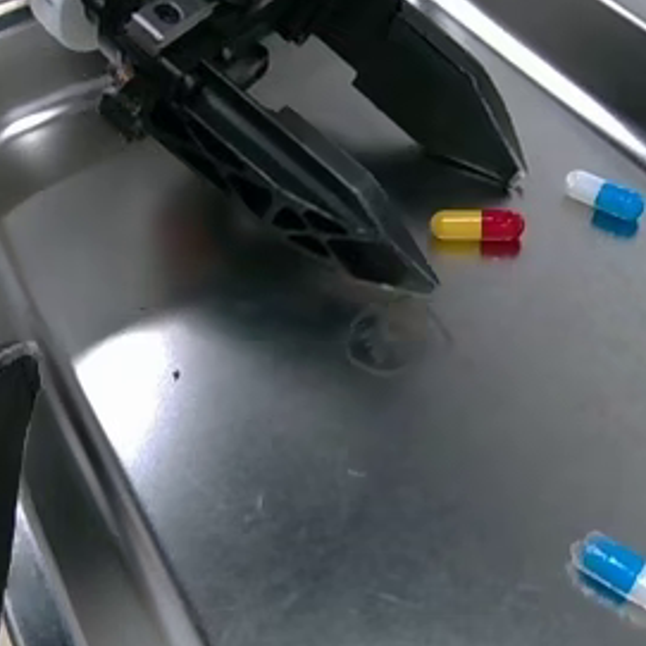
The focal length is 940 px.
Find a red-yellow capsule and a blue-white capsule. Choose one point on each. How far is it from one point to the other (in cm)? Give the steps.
Red-yellow capsule: pixel (494, 225), depth ≈ 22.9 cm
Blue-white capsule: pixel (604, 563), depth ≈ 17.2 cm
Gap across the image ≈ 6.8 cm
Depth gap = 22.9 - 17.2 = 5.7 cm
Distance = √(gap across the image² + depth gap²) = √(6.8² + 5.7²) = 8.9 cm
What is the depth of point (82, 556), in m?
0.180
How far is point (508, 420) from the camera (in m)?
0.199
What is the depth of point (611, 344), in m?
0.208
